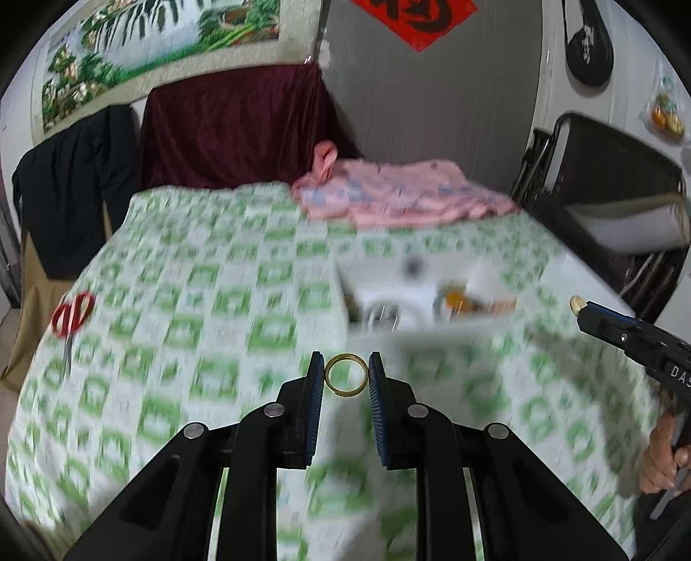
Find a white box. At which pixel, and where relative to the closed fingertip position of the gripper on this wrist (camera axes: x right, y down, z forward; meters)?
(428, 298), offset (0.092, -0.030, 0.162)

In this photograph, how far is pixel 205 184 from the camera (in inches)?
19.94

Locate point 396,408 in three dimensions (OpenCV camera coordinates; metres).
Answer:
(0.016, 0.037, 0.080)

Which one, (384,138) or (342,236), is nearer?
(342,236)

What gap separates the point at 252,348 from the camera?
227 mm

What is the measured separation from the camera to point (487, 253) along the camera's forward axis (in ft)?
1.28

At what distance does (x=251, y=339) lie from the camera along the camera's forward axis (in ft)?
0.77

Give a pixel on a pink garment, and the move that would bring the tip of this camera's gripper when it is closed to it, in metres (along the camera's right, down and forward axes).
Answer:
[397,199], offset (0.097, -0.214, 0.346)

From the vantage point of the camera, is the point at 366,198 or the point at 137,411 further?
the point at 366,198

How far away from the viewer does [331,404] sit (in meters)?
0.20

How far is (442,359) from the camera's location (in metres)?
0.23

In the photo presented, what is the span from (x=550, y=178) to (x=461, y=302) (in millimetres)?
793

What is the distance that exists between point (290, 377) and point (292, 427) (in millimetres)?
142

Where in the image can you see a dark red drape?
(233, 125)

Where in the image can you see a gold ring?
(347, 373)

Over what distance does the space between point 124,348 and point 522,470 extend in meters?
0.32

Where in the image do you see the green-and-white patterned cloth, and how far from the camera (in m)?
(173, 302), 0.258 m

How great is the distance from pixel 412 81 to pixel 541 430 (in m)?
0.85

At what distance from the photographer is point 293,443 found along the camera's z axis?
6.6 cm

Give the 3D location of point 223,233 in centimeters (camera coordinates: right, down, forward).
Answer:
(-19.5, -9.5, 37.9)

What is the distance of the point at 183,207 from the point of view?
1.465 ft

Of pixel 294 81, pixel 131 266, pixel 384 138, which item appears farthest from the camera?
pixel 384 138
